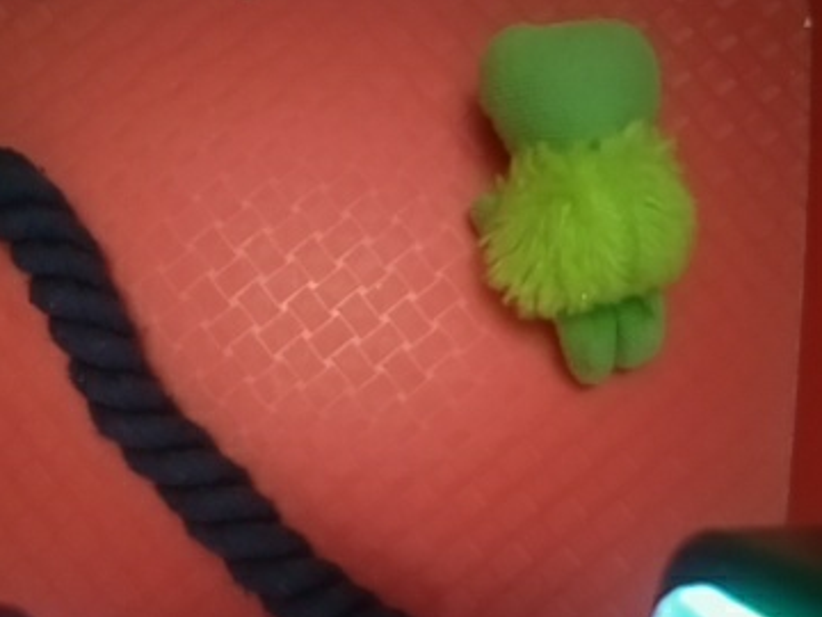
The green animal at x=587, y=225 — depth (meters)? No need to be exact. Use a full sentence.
Measured from the camera, the green animal at x=587, y=225 is 0.15 m away.
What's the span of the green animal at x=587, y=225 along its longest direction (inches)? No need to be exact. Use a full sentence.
The longest visible dimension of the green animal at x=587, y=225 is 3 in.
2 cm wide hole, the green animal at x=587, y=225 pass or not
no
